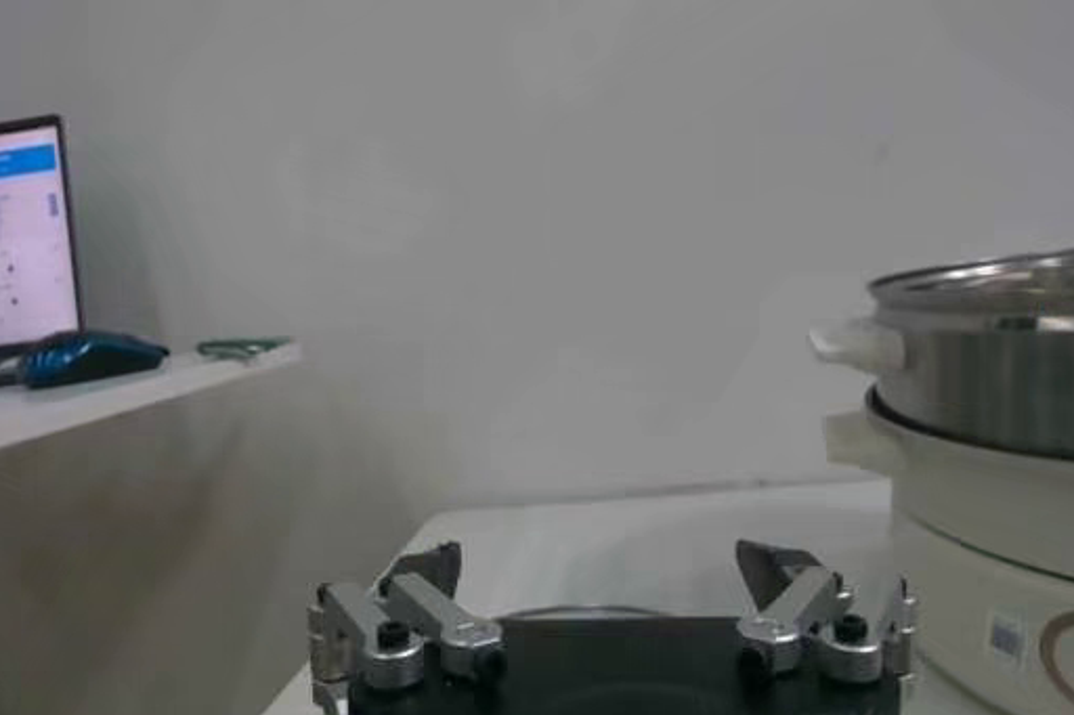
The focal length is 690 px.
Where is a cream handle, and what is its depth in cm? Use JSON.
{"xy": [858, 344], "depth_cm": 38.9}
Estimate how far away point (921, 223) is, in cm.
65.1
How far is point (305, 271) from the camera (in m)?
0.77
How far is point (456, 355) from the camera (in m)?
0.76
